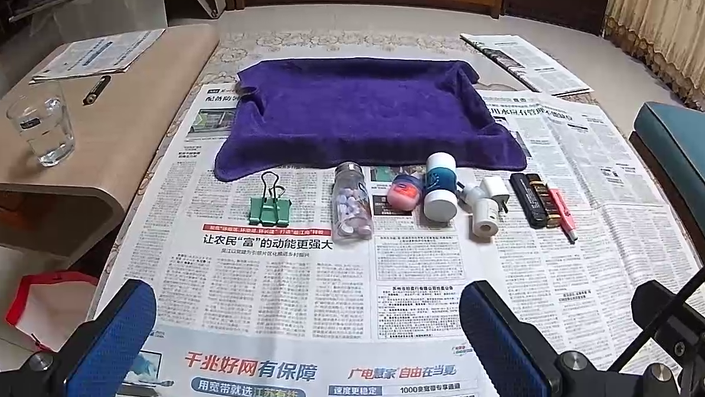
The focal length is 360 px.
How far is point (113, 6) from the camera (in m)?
1.279
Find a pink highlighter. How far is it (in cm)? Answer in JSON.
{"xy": [563, 215], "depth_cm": 34.5}
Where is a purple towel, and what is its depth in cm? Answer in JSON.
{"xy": [364, 118], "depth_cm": 49.1}
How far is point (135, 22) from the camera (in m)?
1.367
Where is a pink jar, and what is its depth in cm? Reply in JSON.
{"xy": [404, 192], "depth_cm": 37.2}
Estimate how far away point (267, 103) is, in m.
0.524
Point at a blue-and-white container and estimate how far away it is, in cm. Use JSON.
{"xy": [439, 195], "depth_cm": 34.7}
